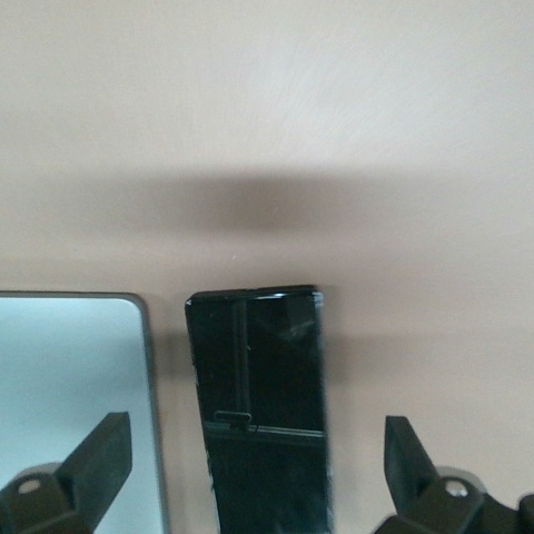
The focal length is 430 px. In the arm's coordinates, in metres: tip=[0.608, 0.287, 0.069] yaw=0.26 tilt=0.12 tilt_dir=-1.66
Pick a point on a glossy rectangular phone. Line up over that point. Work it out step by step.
Glossy rectangular phone: pixel (257, 344)
Where the gripper would land: (273, 359)
Gap right in the picture ≈ -0.007 m
Gap up in the picture ≈ 0.008 m
Picture right, in the arm's axes = (cos(yaw), sin(yaw)) = (cos(0.26), sin(0.26)) = (0.966, 0.257)
Picture up, in the arm's axes = (-sin(yaw), cos(yaw)) = (-0.257, 0.966)
Move = gap right × picture right + gap up × picture up = -0.007 × (0.966, 0.257) + 0.008 × (-0.257, 0.966) = (-0.009, 0.006) m
Goal = tip + move = (0.608, 0.287) + (-0.009, 0.006) = (0.599, 0.293) m
Distance to move = √((-0.009)² + 0.006²) = 0.011 m
Already lined up (within 0.02 m)? 0.011 < 0.02, so yes
